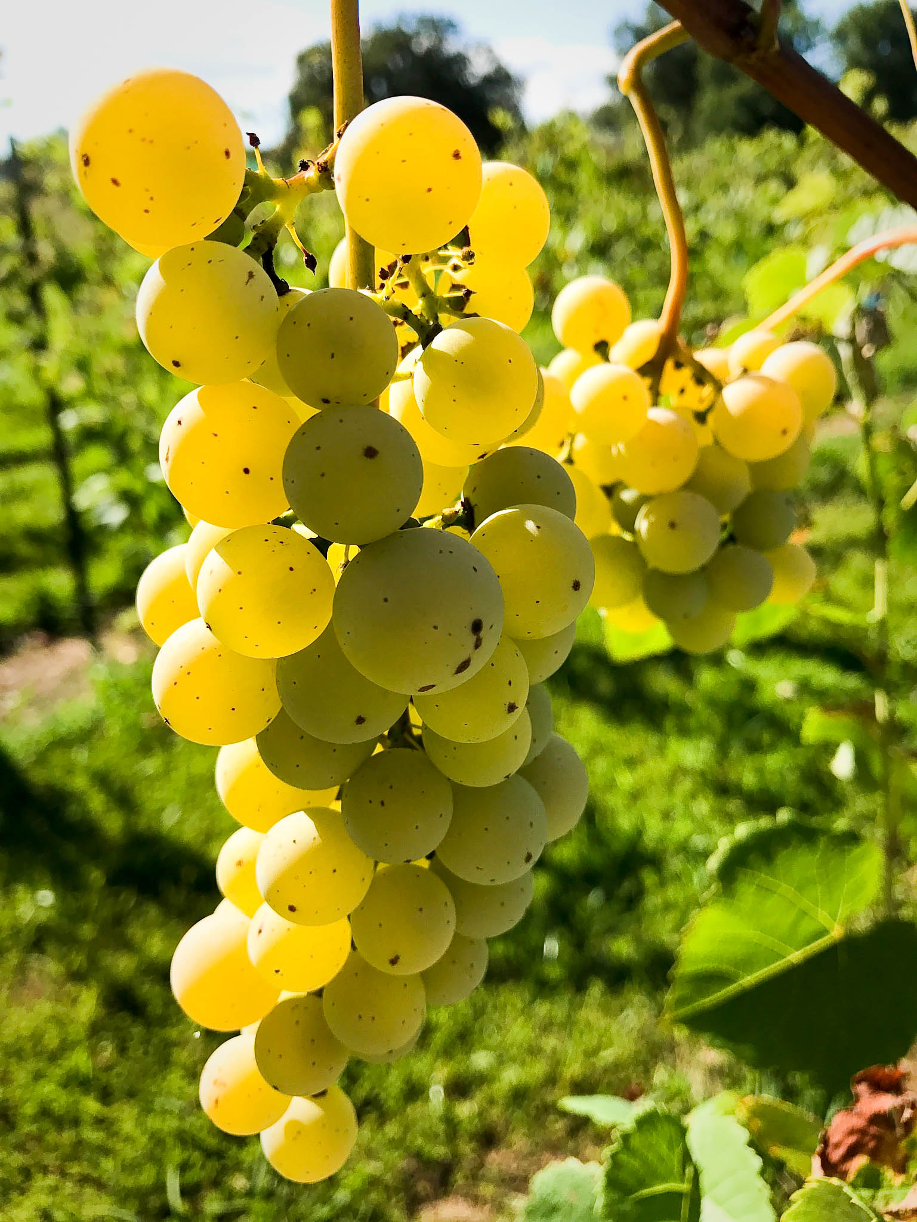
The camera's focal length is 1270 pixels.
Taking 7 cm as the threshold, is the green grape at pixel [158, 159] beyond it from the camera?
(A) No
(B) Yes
(B) Yes
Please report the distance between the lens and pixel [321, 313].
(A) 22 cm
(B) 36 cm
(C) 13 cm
(C) 13 cm
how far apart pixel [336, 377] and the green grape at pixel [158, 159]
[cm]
3 cm.
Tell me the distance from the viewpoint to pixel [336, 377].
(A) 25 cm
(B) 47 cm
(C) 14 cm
(C) 14 cm
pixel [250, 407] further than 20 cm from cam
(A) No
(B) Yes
(A) No
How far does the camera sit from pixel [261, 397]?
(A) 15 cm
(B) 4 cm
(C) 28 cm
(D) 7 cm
(A) 15 cm
